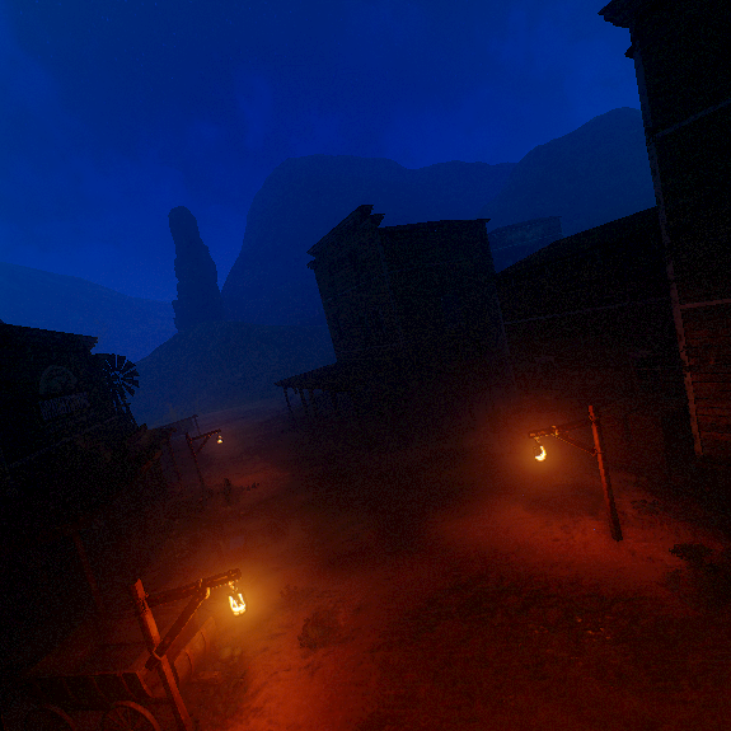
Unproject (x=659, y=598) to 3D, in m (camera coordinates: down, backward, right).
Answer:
(4.50, -7.62, 5.67)

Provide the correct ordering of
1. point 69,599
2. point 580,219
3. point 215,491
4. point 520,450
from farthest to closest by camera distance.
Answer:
point 580,219
point 215,491
point 520,450
point 69,599

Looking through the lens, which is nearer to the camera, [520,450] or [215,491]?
[520,450]

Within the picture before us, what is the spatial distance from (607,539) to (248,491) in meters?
15.6

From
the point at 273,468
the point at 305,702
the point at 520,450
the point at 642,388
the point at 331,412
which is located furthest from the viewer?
the point at 331,412

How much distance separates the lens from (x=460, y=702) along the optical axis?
6604 mm

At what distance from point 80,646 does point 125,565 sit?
335 centimetres

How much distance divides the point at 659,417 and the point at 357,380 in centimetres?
1348

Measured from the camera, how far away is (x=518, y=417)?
15.9 meters

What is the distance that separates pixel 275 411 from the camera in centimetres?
4387

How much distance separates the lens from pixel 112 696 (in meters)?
7.23

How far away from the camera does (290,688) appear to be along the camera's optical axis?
7750mm

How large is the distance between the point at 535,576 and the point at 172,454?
59.9 ft

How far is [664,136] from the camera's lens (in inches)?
364

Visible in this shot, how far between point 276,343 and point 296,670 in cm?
6031

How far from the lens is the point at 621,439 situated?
12.8m

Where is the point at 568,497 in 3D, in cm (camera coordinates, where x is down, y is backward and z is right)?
(398, -1197, 611)

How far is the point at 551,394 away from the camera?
16.2 m

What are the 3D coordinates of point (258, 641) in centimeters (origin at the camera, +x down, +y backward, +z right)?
(637, -929, -245)

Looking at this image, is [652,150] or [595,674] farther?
[652,150]

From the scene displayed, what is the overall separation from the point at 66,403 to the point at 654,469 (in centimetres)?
2017

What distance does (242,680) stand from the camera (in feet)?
26.6
